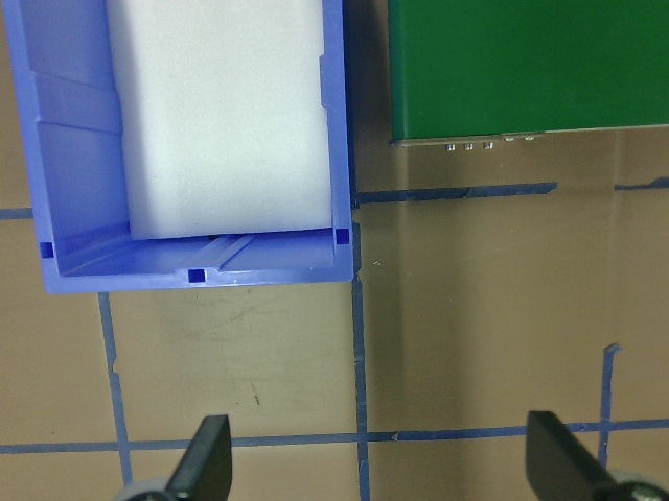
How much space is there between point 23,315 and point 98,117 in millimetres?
231

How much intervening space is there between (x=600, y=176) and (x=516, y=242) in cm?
9.3

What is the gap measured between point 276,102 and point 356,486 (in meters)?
0.38

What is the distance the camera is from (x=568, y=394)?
1.552ft

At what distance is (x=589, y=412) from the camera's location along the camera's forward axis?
0.48 meters

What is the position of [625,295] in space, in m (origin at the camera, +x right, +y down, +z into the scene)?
(0.270, 0.042, 0.454)

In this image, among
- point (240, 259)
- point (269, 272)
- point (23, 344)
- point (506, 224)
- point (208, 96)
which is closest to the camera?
point (269, 272)

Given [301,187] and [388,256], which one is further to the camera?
[388,256]

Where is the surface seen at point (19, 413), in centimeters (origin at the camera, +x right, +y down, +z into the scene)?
(-32.4, 16.6, 48.9)

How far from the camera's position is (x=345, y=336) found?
0.47 metres

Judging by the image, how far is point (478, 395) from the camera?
1.558ft

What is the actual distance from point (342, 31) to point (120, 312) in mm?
337

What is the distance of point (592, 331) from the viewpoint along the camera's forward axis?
0.46m

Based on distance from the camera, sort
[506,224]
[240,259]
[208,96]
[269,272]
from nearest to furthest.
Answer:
[269,272]
[240,259]
[208,96]
[506,224]

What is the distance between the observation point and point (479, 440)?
0.48 meters

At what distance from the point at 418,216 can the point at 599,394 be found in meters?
0.25

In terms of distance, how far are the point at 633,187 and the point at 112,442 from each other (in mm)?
561

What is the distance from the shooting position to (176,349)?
47.2 cm

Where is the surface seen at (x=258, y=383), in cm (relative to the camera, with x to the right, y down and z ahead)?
(-7.9, 13.1, 47.7)

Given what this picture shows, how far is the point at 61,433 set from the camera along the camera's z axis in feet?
1.61

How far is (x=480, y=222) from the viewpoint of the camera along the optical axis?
17.47 inches

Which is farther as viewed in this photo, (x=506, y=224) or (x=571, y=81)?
(x=506, y=224)

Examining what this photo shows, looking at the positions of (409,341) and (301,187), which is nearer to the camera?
(301,187)
